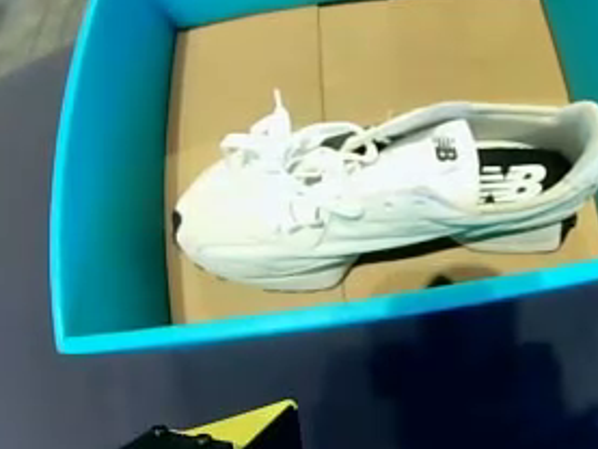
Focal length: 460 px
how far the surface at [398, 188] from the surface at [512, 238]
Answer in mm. About 128 mm apart.
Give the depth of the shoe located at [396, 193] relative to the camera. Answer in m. Close to 0.232 m.
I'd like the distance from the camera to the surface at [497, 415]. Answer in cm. Close to 29.2 cm.
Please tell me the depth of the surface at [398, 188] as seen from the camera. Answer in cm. 23.1 cm or so.
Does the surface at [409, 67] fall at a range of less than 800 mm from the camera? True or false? True.
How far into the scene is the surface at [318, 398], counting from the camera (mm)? 325 mm or so.
